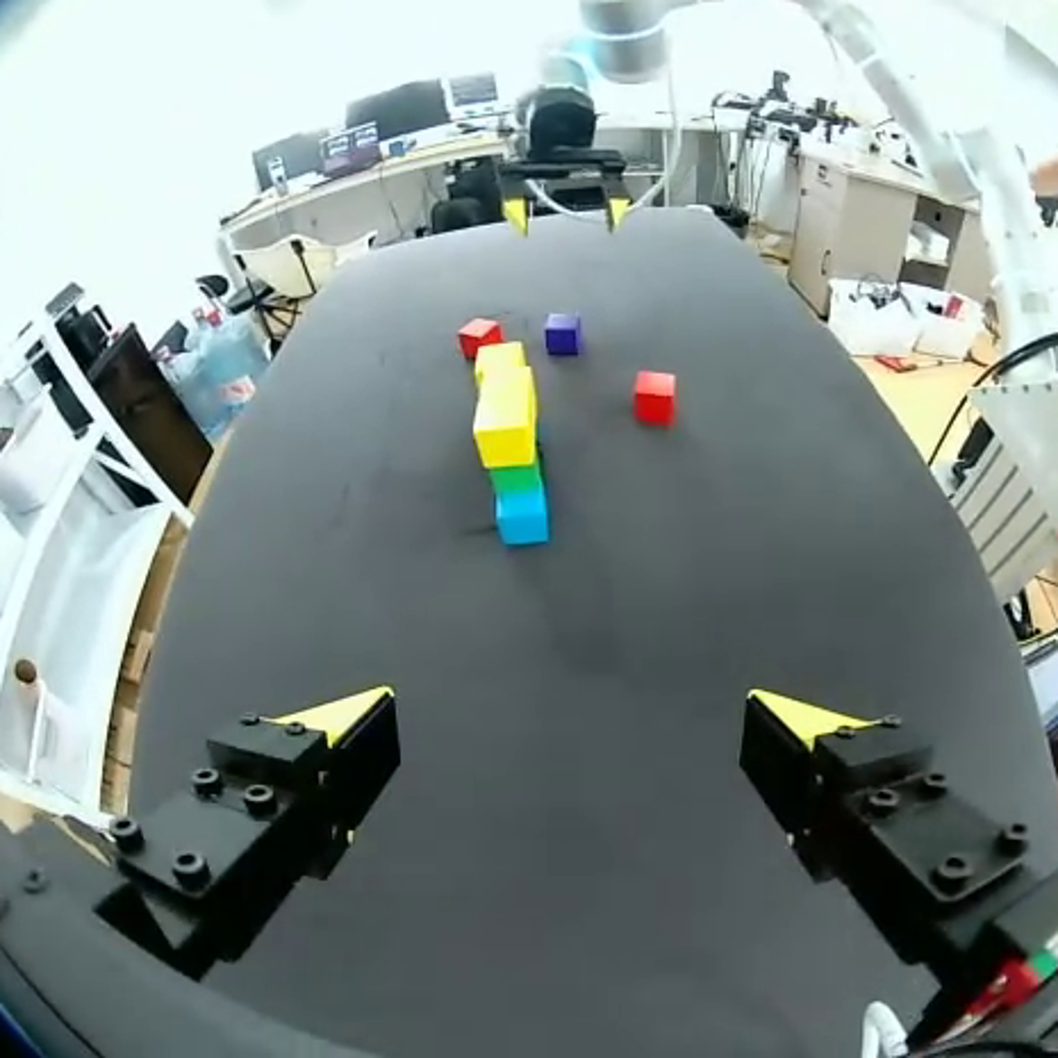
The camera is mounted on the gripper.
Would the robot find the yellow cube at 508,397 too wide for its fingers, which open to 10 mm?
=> Yes
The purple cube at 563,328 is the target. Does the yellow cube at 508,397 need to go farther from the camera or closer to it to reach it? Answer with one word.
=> farther
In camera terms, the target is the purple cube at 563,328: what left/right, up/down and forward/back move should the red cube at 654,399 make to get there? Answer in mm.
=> left by 72; up by 86; forward by 63
